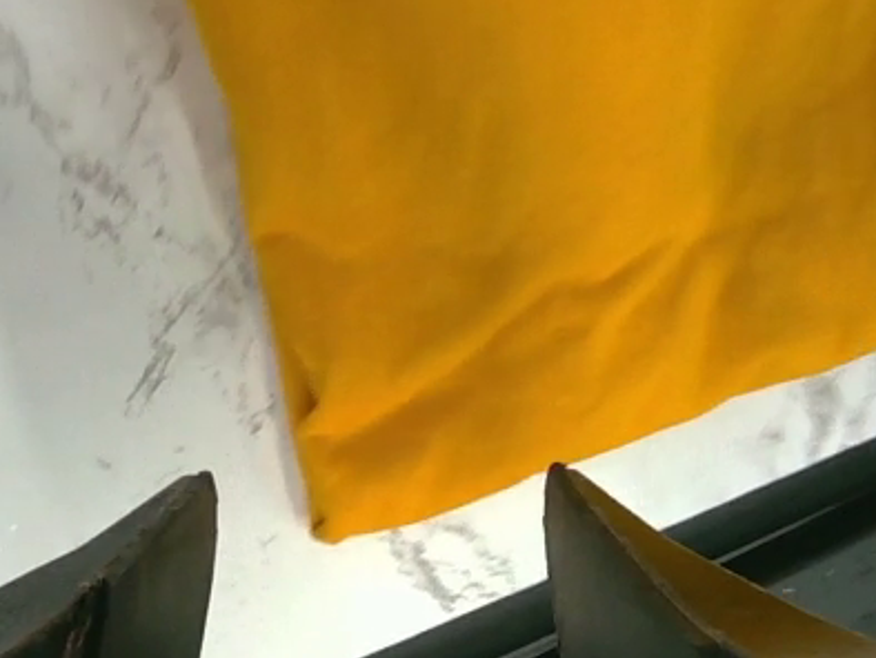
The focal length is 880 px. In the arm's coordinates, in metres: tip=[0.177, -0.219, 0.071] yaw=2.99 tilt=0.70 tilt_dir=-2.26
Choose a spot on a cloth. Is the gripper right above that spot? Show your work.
Cloth: at (632, 187)
Spot straight below the gripper: (272, 393)
Gap right in the image ≈ 0.085 m
Gap up in the image ≈ 0.045 m
Image right, in the arm's axes = (cos(yaw), sin(yaw)) = (cos(2.99), sin(2.99)) = (-0.989, 0.151)
Image up, in the arm's axes = (-sin(yaw), cos(yaw)) = (-0.151, -0.989)
Move = gap right × image right + gap up × image up = 0.085 × (-0.989, 0.151) + 0.045 × (-0.151, -0.989) = (-0.091, -0.032) m
Goal = tip + move = (0.177, -0.219) + (-0.091, -0.032) = (0.086, -0.251) m
Distance to move = √((-0.091)² + (-0.032)²) = 0.096 m
Lined up (within 0.02 m)? 0.096 ≥ 0.02, so no
